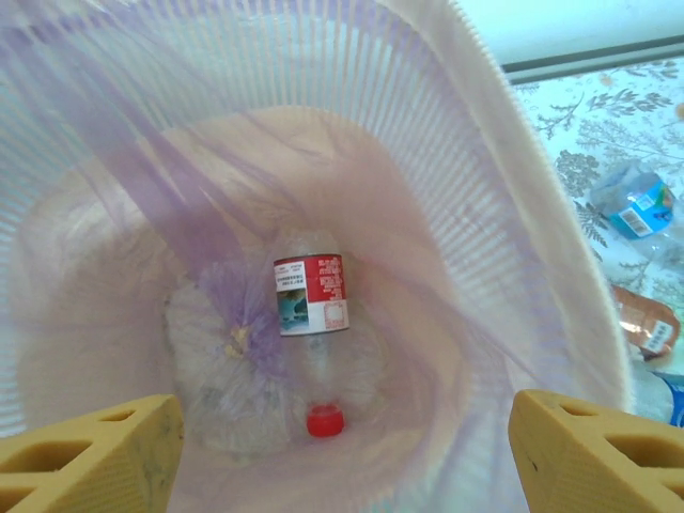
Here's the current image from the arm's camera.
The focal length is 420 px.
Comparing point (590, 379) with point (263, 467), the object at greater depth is point (263, 467).
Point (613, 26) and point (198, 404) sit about 65.3 centimeters from each other.
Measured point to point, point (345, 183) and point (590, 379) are 20.0 centimeters apart.
